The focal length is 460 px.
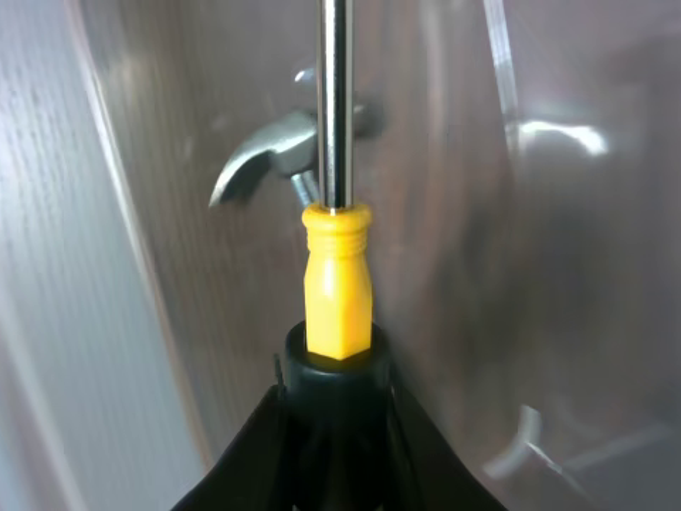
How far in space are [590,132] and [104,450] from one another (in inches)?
9.92

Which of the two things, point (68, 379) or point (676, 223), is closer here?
point (68, 379)

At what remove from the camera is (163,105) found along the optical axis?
173mm

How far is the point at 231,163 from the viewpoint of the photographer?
17.9 cm

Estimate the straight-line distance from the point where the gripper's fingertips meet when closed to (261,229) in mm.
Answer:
107

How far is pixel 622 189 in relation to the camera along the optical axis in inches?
8.37

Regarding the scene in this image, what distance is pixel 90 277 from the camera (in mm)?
179

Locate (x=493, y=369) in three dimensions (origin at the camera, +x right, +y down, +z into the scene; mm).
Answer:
(71, 53, 215)

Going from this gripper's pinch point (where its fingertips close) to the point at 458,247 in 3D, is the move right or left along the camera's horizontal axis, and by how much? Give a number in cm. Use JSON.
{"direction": "right", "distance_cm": 5.4}

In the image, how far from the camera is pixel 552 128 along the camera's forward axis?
7.93 inches

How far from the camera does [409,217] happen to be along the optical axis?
0.196 meters

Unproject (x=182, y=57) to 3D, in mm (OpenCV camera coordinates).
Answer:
(-60, -75, 171)

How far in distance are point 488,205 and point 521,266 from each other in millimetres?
33

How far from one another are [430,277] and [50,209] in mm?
155

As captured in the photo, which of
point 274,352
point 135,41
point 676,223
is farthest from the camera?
point 676,223

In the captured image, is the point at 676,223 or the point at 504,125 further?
the point at 676,223

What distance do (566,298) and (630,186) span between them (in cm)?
5.9

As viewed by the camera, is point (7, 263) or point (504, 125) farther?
point (504, 125)

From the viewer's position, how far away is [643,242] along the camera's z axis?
21.9cm

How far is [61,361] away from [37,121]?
93mm

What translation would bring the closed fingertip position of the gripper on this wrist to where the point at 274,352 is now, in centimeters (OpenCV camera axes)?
(-2.6, 0.7, 10.1)

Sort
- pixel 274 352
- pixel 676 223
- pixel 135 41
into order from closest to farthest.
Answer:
pixel 135 41 → pixel 274 352 → pixel 676 223

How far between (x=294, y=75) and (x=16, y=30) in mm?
100

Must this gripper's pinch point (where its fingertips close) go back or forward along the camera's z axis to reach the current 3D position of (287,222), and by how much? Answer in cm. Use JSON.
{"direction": "forward", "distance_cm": 9.3}

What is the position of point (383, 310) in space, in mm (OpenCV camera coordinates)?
(19, 24, 200)

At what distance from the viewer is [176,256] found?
183mm

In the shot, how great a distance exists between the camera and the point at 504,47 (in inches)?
7.54
